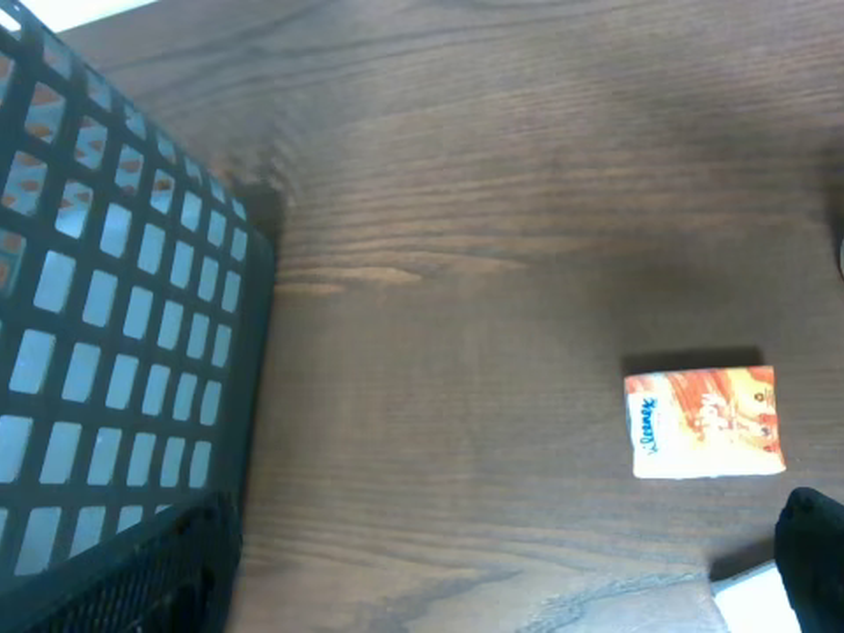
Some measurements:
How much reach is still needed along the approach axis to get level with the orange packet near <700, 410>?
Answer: 16.3 cm.
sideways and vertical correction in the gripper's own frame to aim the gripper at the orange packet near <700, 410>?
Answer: 9.8 cm right, 9.4 cm down.
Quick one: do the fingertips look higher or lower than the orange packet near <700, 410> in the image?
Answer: Lower.
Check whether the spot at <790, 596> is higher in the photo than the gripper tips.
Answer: No.
